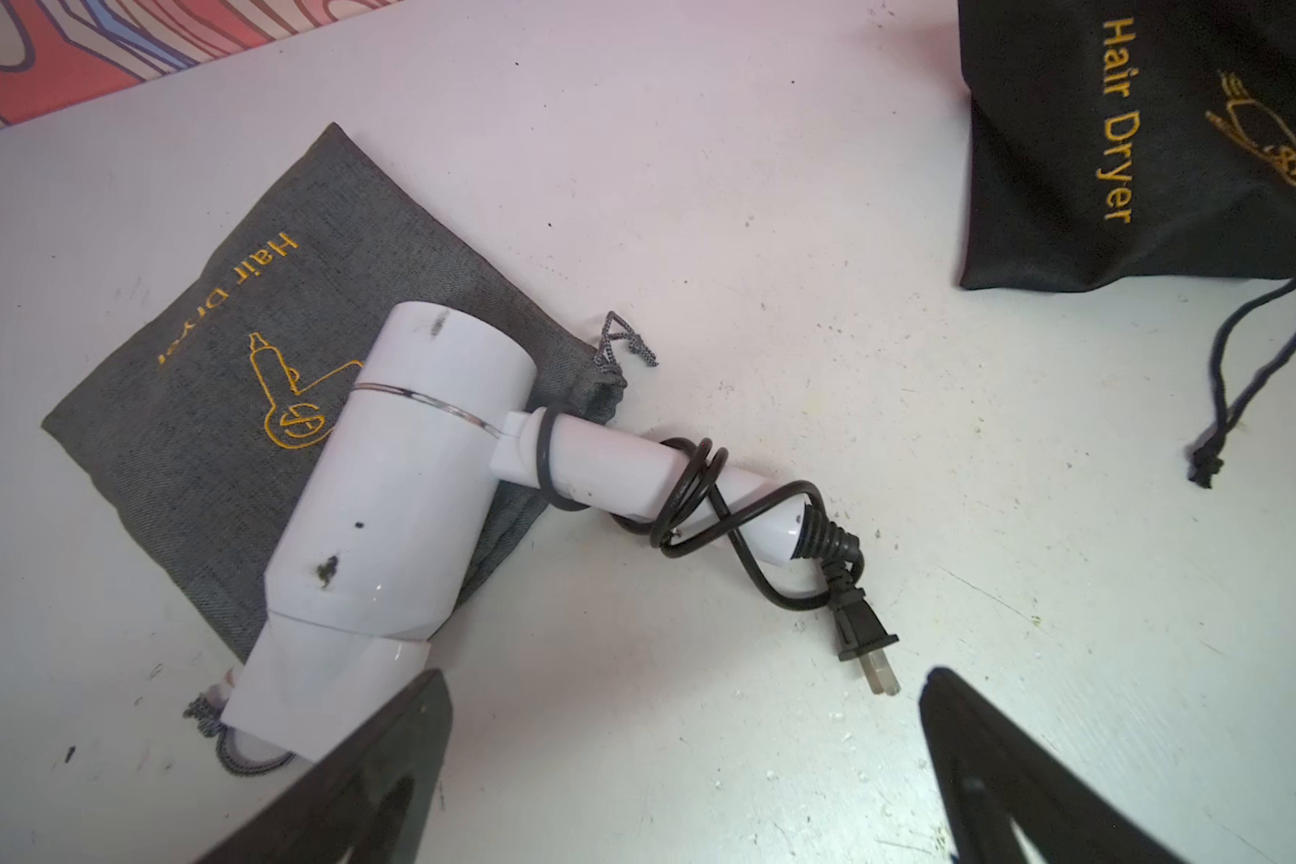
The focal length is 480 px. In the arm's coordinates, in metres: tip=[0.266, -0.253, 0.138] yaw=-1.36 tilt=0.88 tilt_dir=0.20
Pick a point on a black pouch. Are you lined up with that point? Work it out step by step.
Black pouch: at (1173, 124)
Spot straight below the gripper: (680, 672)
Offset right in the picture ≈ 0.234 m
Offset up in the picture ≈ 0.222 m
Picture right, in the arm's axes = (cos(yaw), sin(yaw)) = (cos(-1.36), sin(-1.36)) = (0.209, -0.978)
Picture up, in the arm's axes = (-sin(yaw), cos(yaw)) = (0.978, 0.209)
Move = offset right × picture right + offset up × picture up = 0.234 × (0.209, -0.978) + 0.222 × (0.978, 0.209) = (0.266, -0.182) m
Goal = tip + move = (0.266, -0.253) + (0.266, -0.182) = (0.532, -0.435) m
Length of the move = √(0.266² + (-0.182)²) = 0.322 m
Lined up (within 0.02 m)? 0.322 ≥ 0.02, so no
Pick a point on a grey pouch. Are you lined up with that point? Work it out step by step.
Grey pouch: at (194, 427)
Spot straight below the gripper: (680, 672)
Offset right in the picture ≈ -0.222 m
Offset up in the picture ≈ 0.096 m
Picture right, in the arm's axes = (cos(yaw), sin(yaw)) = (cos(-1.36), sin(-1.36)) = (0.209, -0.978)
Picture up, in the arm's axes = (-sin(yaw), cos(yaw)) = (0.978, 0.209)
Move = offset right × picture right + offset up × picture up = -0.222 × (0.209, -0.978) + 0.096 × (0.978, 0.209) = (0.047, 0.237) m
Goal = tip + move = (0.266, -0.253) + (0.047, 0.237) = (0.313, -0.016) m
Length of the move = √(0.047² + 0.237²) = 0.242 m
Lined up (within 0.02 m)? 0.242 ≥ 0.02, so no
